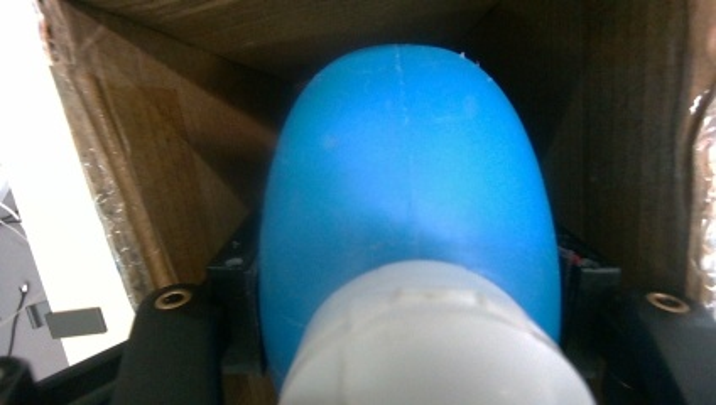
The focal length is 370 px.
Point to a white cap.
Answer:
(431, 336)

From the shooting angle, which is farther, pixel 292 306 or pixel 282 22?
pixel 282 22

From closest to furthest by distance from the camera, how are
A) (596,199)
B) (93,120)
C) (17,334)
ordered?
(93,120) < (596,199) < (17,334)

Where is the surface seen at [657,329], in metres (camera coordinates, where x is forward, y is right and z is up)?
(0.057, 0.047, -0.020)

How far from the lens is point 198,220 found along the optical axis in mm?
76

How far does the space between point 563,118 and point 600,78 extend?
13mm

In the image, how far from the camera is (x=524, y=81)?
10.6 cm

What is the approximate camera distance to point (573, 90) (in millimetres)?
83

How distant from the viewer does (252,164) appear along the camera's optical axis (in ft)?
0.358

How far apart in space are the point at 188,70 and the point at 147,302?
0.198ft

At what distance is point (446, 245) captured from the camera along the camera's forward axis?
0.218 feet

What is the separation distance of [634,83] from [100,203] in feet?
0.319

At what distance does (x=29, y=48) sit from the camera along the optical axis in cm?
24.7

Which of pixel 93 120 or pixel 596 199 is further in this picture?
pixel 596 199

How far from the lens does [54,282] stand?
282 millimetres

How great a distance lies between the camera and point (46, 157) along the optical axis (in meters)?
0.261

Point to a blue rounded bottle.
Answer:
(406, 169)

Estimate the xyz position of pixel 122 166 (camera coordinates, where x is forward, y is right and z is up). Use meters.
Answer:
(0.067, -0.043, 0.007)

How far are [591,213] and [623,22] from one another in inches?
1.45
